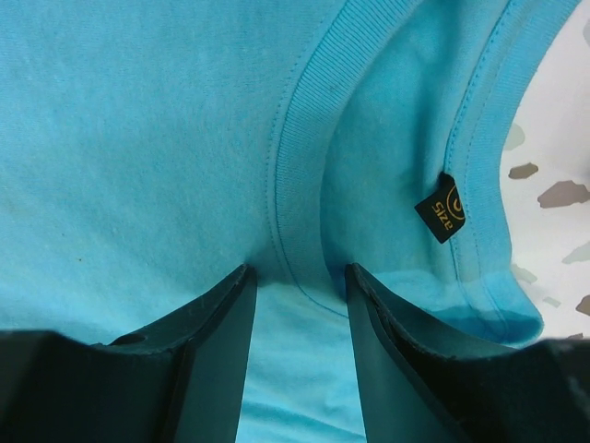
Operator: how far in front of the tool tip is the turquoise cloth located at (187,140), along the approach
Measure in centimetres.
Robot: 1.5 centimetres
Operator: Sideways adjustment for the turquoise cloth (centimetres)?
Robot: 3.6 centimetres left
